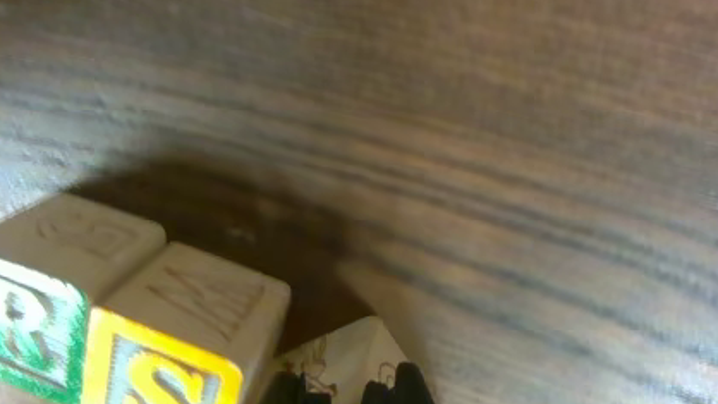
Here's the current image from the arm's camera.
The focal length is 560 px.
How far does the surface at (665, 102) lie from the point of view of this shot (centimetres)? 9.7 centimetres
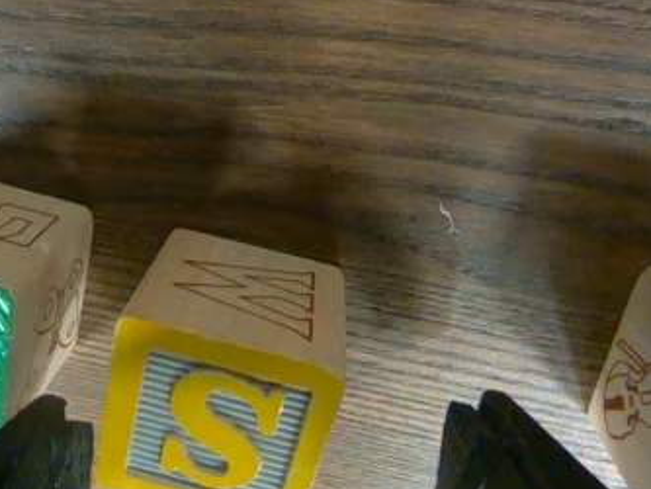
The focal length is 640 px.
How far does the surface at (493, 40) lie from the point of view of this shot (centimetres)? 9.4 centimetres
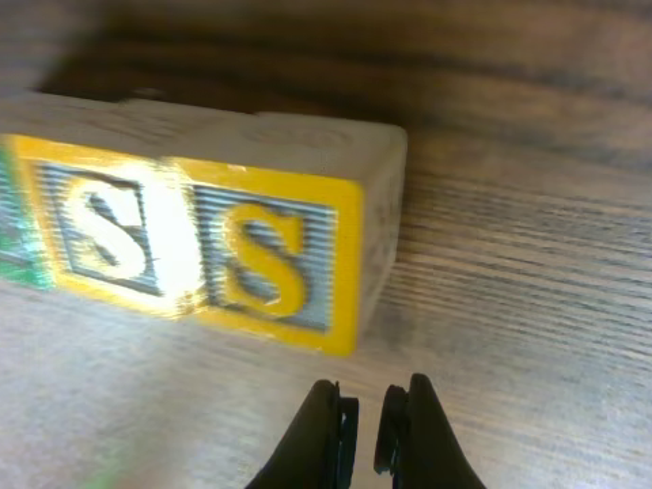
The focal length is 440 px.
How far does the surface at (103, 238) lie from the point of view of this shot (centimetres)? 7.6 centimetres
